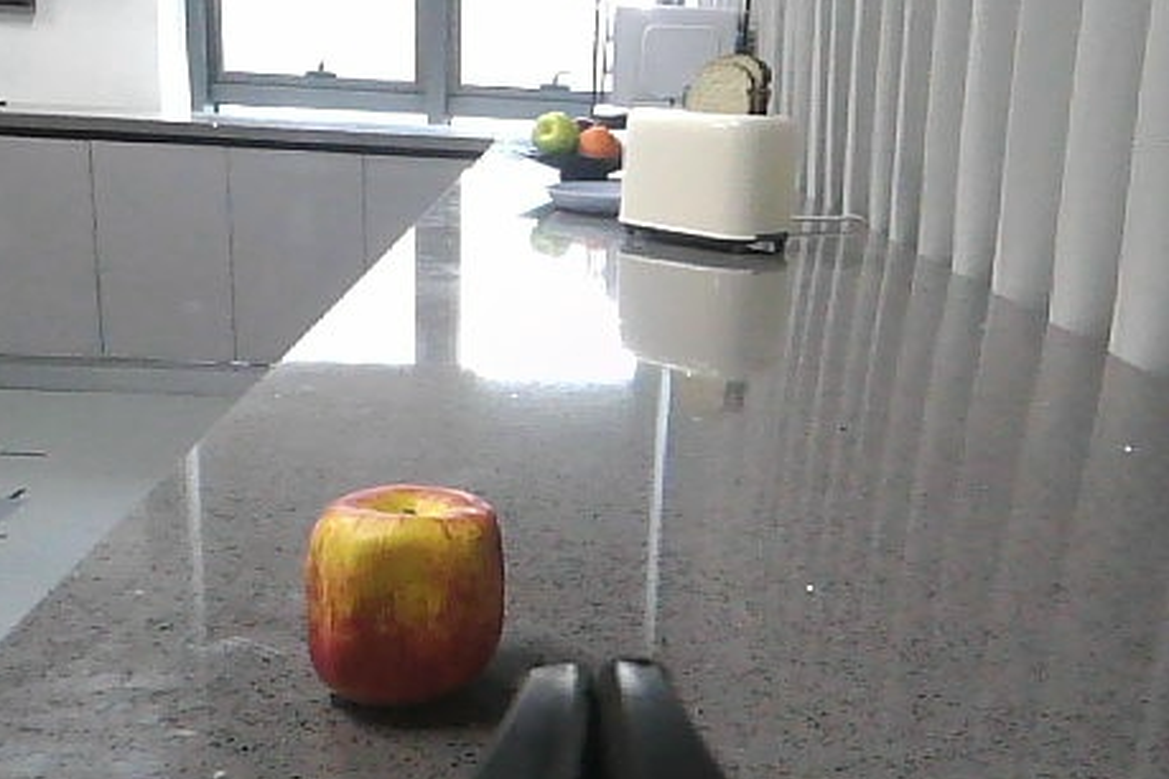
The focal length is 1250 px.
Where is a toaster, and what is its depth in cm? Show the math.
Location: (706, 174)
Endpoints: (619, 171), (797, 185)
Span in pixels = √((797 − 619)² + (185 − 171)²) = 179 px
Physical span ≈ 24.3 cm
Distance = focal length × physical span ÷ span in pixels = 1250 × 24.3 ÷ 179 = 169.7 cm
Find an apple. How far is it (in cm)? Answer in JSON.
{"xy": [408, 591], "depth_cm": 40.2}
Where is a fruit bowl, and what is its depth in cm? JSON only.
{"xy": [576, 143], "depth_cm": 240.8}
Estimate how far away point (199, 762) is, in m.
0.387
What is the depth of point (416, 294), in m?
1.244
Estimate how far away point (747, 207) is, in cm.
161.6
